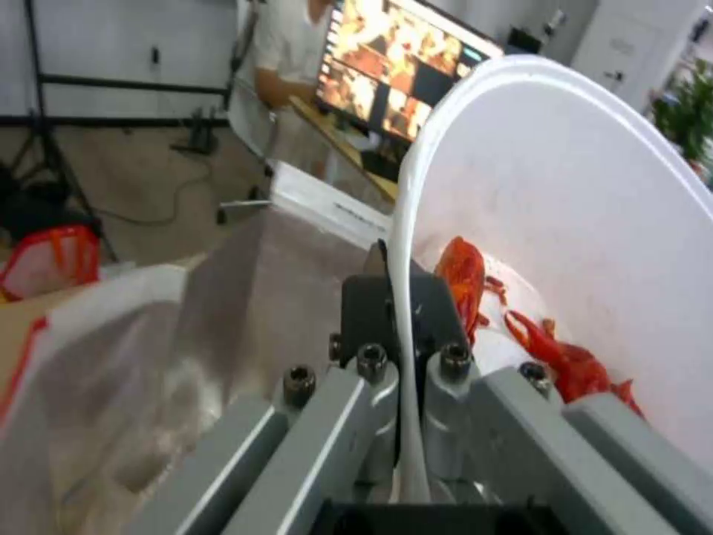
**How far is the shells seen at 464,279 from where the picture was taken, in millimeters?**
198 mm.

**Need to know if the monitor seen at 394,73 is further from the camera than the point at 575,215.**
Yes.

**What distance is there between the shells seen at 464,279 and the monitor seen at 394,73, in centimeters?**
119.1 cm.

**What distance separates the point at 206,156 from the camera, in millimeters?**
2671 mm.

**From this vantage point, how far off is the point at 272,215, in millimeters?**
345 mm.

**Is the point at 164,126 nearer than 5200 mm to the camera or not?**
Yes.

